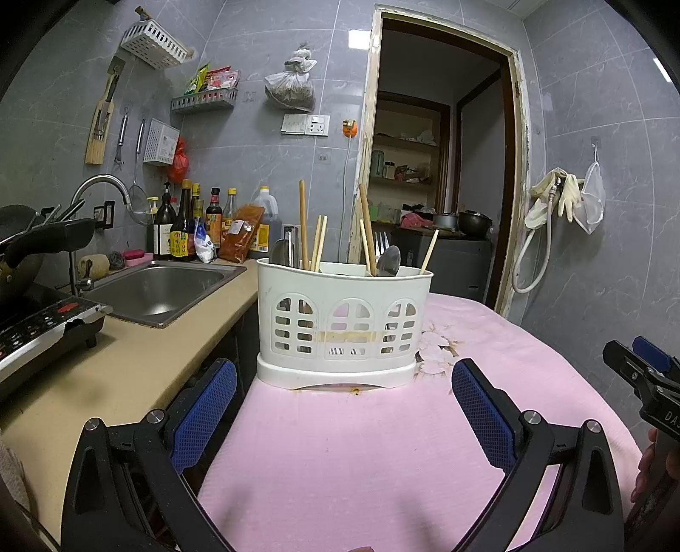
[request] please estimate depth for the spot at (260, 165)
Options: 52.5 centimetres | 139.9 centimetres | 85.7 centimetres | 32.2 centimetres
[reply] 85.7 centimetres
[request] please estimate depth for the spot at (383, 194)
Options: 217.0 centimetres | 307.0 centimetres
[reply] 217.0 centimetres
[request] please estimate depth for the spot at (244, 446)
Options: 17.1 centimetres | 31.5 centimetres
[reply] 17.1 centimetres
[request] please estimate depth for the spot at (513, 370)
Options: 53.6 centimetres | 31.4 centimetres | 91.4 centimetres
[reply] 31.4 centimetres
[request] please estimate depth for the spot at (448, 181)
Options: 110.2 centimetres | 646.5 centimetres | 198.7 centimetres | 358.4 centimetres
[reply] 198.7 centimetres
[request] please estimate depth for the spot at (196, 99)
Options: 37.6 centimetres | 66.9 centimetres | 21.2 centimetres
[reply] 66.9 centimetres
